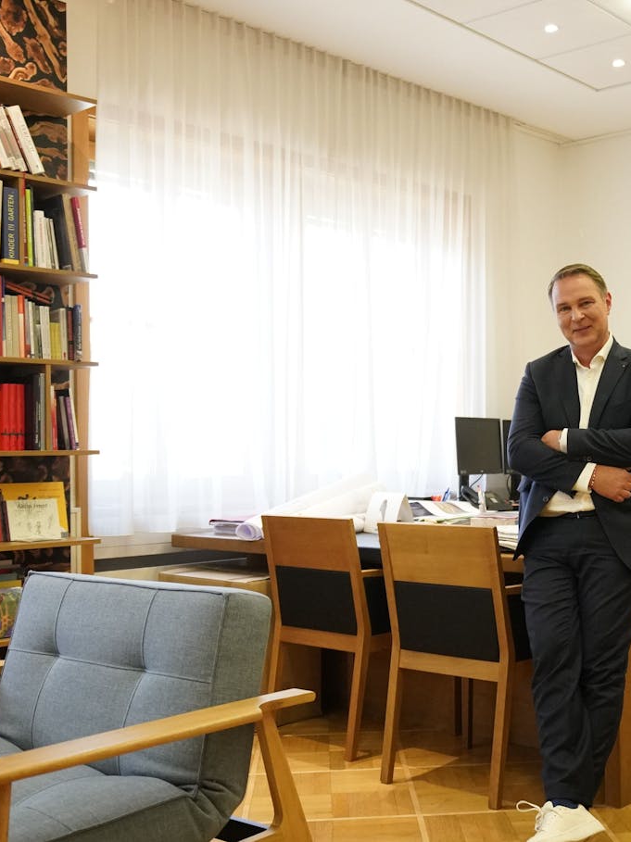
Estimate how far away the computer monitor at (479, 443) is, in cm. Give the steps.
Endpoints: (481, 417), (481, 475)
Physical span ~ 30.4 cm
Span in pixels = 475 - 417 = 58 px
Focal length ~ 1120 px
Distance = focal length * physical span / span in pixels = 1120 * 30.4 / 58 = 587.0 cm
